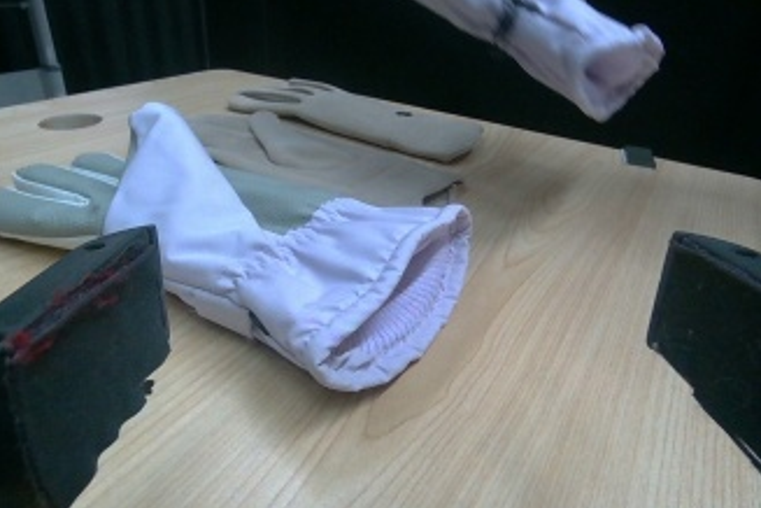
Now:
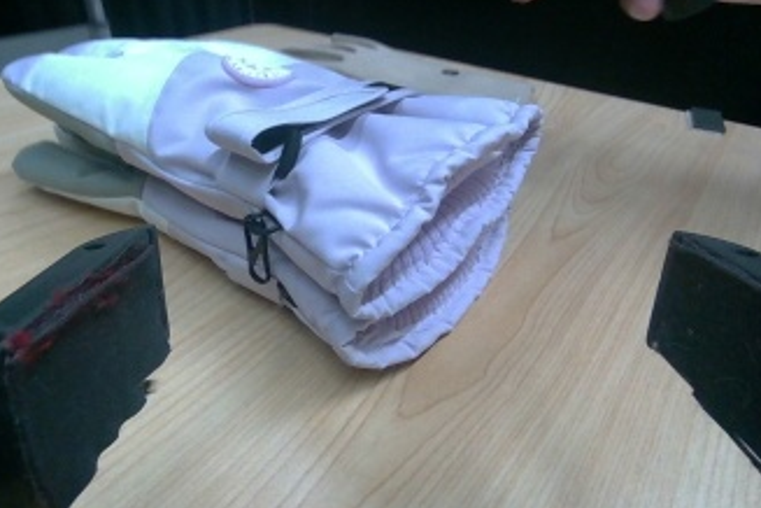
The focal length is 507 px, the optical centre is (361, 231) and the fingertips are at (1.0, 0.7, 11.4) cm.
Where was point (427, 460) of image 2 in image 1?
[395, 477]
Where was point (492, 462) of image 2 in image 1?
[457, 476]
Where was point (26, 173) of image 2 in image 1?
out of view
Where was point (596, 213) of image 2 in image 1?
[545, 241]
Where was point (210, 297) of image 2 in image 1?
[176, 328]
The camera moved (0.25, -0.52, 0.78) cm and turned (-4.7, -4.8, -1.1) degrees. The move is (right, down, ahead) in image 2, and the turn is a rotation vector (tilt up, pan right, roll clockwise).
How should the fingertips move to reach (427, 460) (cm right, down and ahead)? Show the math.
Same point in image 1: (395, 477)
Lens distortion: small
Corrected for the turn = (395, 477) rotated by (4.7, 4.8, 1.1) degrees = (432, 430)
Disparity in y = 430 - 460 = -30 px
Pixels from centre = 430 - 231 = 199 px
Depth = (focal length * move down - pixels from centre * move ahead) / disparity = (507 * (-0.52) - 199 * 0.78) / (-30) = (-263.64 - 155.22) / (-30) = -418.86 / (-30) = 14.0 cm
Right of the camera = (x - centre x) * depth / focal length = (427 - 361) * 14.0 / 507 = 1.8 cm
Down from the camera = (y - centre y) * depth / focal length = (460 - 231) * 14.0 / 507 = 6.3 cm
From the fingertips = (right, down, depth) - fingertips = (1.8, 6.3, 14.0) - (1.0, 0.7, 11.4) = (0.8, 5.6, 2.6) cm
If I closed now, would that point be between the fingertips? no
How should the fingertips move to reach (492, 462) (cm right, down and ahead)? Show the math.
Same point in image 1: (457, 476)
Lens distortion: small
Corrected for the turn = (457, 476) rotated by (4.7, 4.8, 1.1) degrees = (493, 433)
Disparity in y = 433 - 462 = -29 px
Pixels from centre = 433 - 231 = 202 px
Depth = (focal length * move down - pixels from centre * move ahead) / disparity = (507 * (-0.52) - 202 * 0.78) / (-29) = (-263.64 - 157.56) / (-29) = -421.2 / (-29) = 14.5 cm
Right of the camera = (x - centre x) * depth / focal length = (492 - 361) * 14.5 / 507 = 3.7 cm
Down from the camera = (y - centre y) * depth / focal length = (462 - 231) * 14.5 / 507 = 6.6 cm
From the fingertips = (right, down, depth) - fingertips = (3.7, 6.6, 14.5) - (1.0, 0.7, 11.4) = (2.7, 5.9, 3.1) cm
If I closed now, would that point be between the fingertips? no
